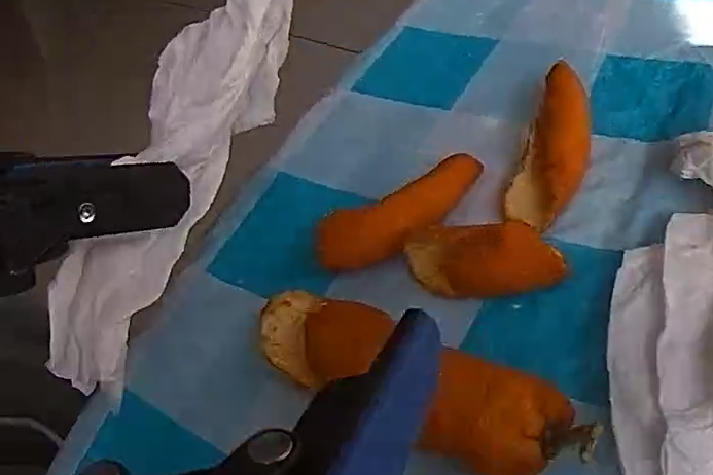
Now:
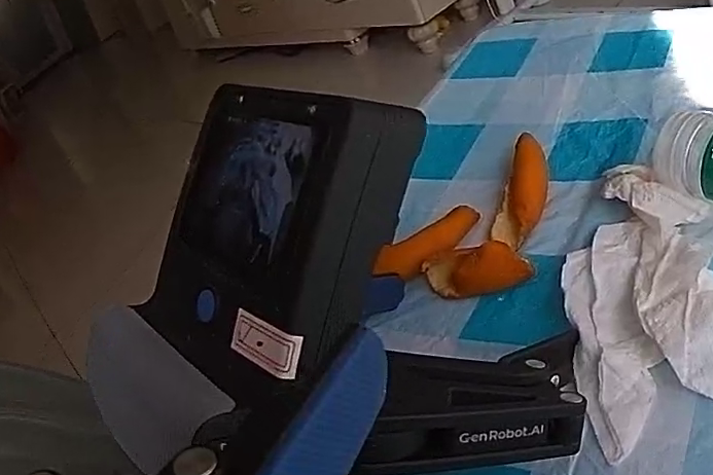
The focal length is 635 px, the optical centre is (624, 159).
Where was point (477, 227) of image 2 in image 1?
[480, 188]
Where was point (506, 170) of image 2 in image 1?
[530, 108]
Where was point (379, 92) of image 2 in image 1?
out of view
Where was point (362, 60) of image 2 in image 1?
out of view
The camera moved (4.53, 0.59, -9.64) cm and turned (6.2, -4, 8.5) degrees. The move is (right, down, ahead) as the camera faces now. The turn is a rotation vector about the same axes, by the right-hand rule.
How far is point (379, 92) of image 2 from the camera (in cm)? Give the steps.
Same point in image 1: out of view, so can't triangulate
Estimated depth ≈ 148.7 cm
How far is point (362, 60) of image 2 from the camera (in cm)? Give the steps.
Same point in image 1: out of view, so can't triangulate
Estimated depth ≈ 167.7 cm
